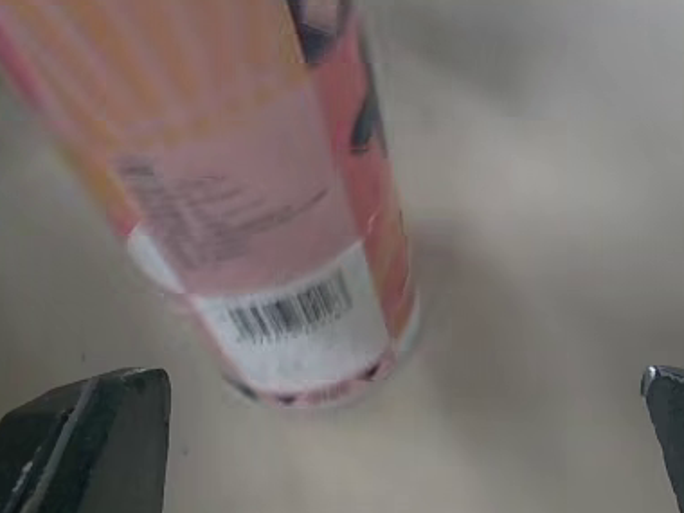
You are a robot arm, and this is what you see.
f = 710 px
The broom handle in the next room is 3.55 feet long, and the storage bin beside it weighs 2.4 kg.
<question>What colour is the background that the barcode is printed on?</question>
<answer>White</answer>
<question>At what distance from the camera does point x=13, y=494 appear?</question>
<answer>60 mm</answer>
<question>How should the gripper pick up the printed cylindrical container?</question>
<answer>Grip its sides gently</answer>
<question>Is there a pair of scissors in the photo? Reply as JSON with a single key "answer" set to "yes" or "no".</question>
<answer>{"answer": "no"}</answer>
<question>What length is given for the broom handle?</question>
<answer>The broom handle is 3.55 feet long.</answer>
